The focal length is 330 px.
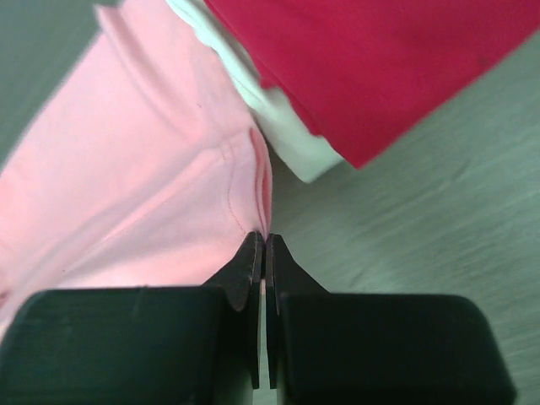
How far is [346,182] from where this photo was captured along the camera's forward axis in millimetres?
251

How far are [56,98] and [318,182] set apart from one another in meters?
0.288

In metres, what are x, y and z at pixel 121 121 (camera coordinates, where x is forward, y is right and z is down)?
(0.300, -0.136, -0.073)

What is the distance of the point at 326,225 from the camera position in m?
0.263

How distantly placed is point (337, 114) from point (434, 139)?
0.096 metres

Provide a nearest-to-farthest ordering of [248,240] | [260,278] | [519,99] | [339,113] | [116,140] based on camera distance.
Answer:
[260,278] < [248,240] < [339,113] < [519,99] < [116,140]

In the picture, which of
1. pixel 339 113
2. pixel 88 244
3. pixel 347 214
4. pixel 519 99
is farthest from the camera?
pixel 88 244

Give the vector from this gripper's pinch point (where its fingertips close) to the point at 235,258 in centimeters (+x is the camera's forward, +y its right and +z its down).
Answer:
(-4.1, -0.9, 0.1)

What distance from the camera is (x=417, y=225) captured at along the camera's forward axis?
235mm

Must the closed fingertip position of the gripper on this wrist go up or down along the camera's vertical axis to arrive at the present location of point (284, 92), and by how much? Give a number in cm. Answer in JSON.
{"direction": "up", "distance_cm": 7.6}

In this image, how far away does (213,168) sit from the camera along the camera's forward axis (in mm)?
240

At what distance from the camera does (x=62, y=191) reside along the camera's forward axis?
343 millimetres

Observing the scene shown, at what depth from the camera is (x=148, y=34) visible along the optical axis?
264 millimetres

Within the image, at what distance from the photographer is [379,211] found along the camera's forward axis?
24.4 centimetres

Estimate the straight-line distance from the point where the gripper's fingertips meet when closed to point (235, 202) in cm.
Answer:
4.4

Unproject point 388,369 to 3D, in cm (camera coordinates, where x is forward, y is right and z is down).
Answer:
(3.0, 1.1, 1.5)

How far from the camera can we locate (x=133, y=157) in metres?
0.300

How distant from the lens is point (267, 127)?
20.8 cm

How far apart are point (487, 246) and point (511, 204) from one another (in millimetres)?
31

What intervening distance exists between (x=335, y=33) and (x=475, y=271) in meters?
0.180

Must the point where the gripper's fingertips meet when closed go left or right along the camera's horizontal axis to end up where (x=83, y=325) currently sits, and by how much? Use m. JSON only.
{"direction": "left", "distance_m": 0.016}

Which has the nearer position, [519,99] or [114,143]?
[519,99]

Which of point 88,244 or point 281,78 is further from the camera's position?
point 88,244

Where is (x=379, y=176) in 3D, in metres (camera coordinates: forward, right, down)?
(0.241, 0.079, -0.018)

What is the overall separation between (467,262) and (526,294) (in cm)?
3.9

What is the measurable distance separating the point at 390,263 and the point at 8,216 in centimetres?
42.1

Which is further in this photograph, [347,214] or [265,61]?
[347,214]
